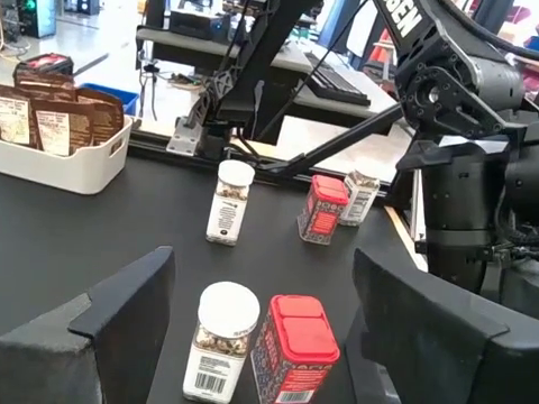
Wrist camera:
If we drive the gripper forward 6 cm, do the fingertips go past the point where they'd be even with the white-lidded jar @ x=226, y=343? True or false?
False
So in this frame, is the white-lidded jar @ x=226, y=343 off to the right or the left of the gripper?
Left
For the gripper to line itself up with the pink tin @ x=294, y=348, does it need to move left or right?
Right
